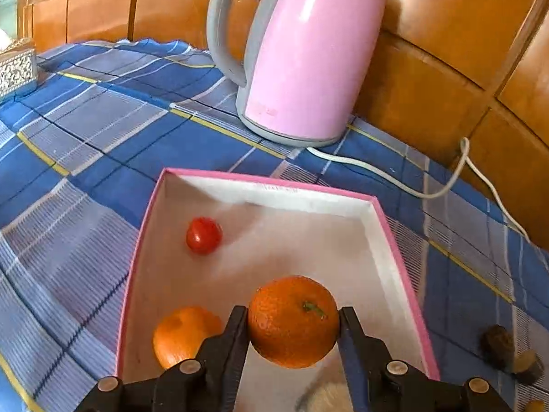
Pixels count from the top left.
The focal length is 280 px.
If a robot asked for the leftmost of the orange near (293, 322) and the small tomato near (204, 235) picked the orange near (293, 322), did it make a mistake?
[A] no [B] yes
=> [B] yes
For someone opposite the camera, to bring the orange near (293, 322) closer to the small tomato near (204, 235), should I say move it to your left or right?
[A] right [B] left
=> [A] right
